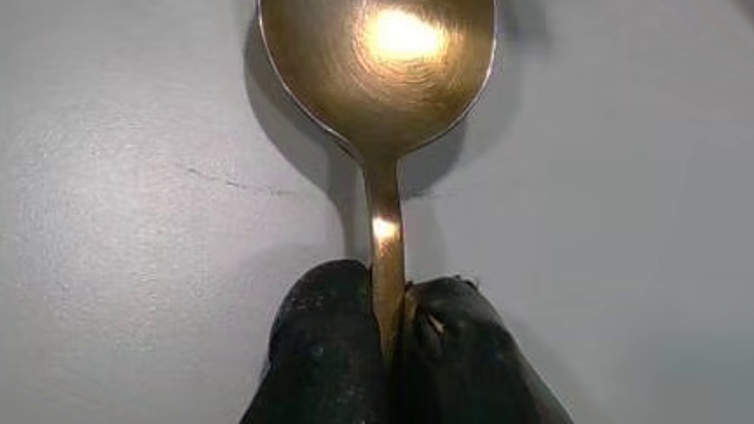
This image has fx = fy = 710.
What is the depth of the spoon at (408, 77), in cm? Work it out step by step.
True size ≈ 3.2 cm
Endpoints: (311, 116), (493, 45)
Size in the image = √((493 - 311)² + (116 - 45)²) = 195 px
Distance = focal length × true size / size in the image = 710 × 3.2 / 195 = 11.7 cm
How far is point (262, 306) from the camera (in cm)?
10.7
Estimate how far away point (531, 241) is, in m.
0.119
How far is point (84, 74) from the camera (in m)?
0.114
